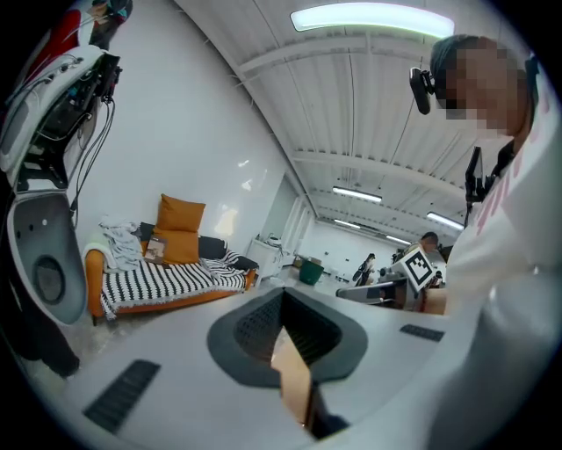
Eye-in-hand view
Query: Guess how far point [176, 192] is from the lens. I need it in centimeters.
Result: 109.7 centimeters
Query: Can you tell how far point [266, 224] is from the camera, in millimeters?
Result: 2898 millimeters
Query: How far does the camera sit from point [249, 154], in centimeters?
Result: 178.3 centimeters
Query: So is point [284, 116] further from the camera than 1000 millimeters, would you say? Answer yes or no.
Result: yes
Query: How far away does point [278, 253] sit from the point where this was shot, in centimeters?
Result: 240.8 centimeters
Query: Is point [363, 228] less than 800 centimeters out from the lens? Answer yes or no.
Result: yes
